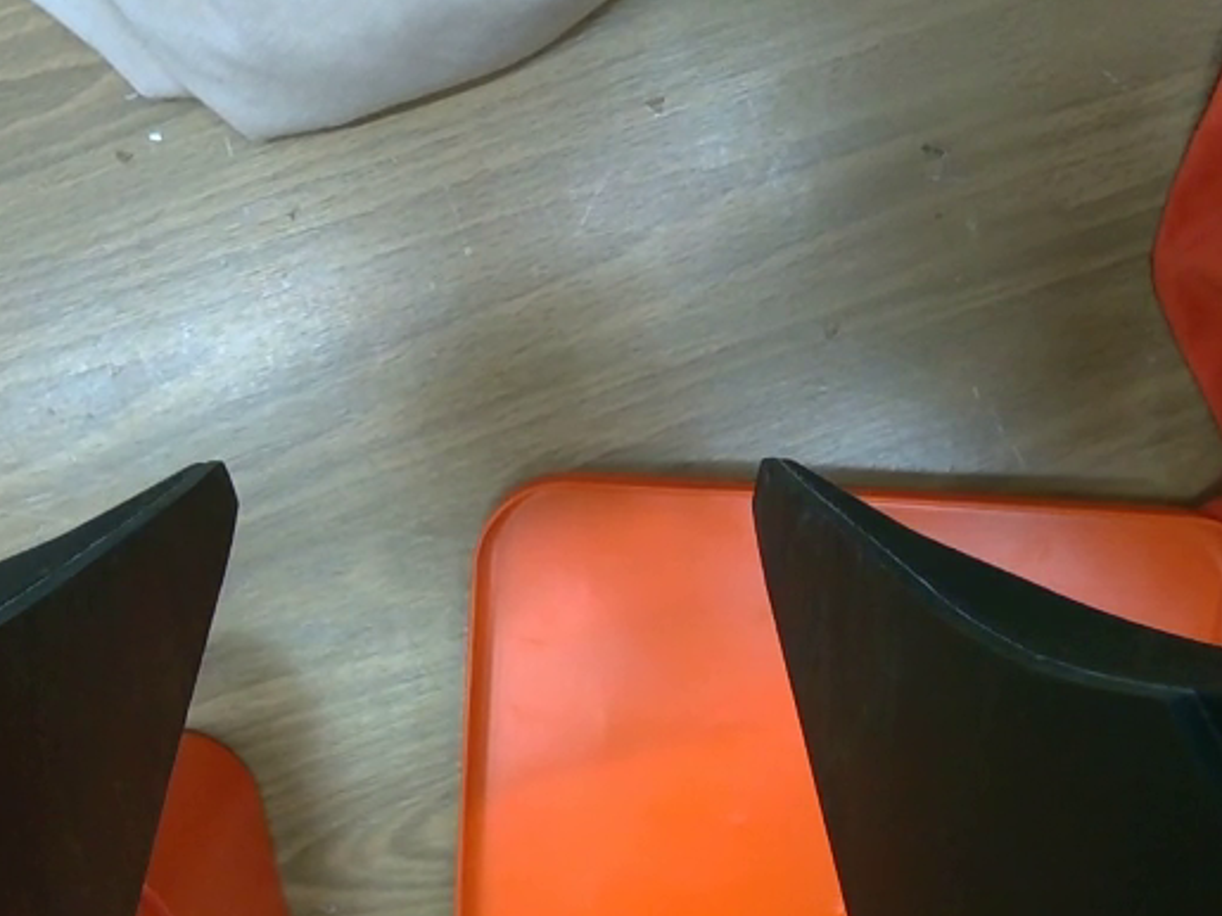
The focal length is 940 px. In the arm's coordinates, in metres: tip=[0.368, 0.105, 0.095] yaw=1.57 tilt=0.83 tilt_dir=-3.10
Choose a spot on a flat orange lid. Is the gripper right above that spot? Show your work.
Flat orange lid: pixel (651, 715)
Where the gripper would land: (516, 429)
Error right in the picture ≈ 0.033 m
Error up in the picture ≈ -0.073 m
Picture right, in the arm's axes = (cos(yaw), sin(yaw)) = (cos(1.57), sin(1.57)) = (0.001, 1.000)
Picture up, in the arm's axes = (-sin(yaw), cos(yaw)) = (-1.000, 0.001)
Move = error right × picture right + error up × picture up = 0.033 × (0.001, 1.000) + (-0.073) × (-1.000, 0.001) = (0.073, 0.033) m
Target = tip + move = (0.368, 0.105) + (0.073, 0.033) = (0.441, 0.138) m
Length of the move = √(0.073² + 0.033²) = 0.080 m
Lined up (within 0.02 m)? 0.080 ≥ 0.02, so no
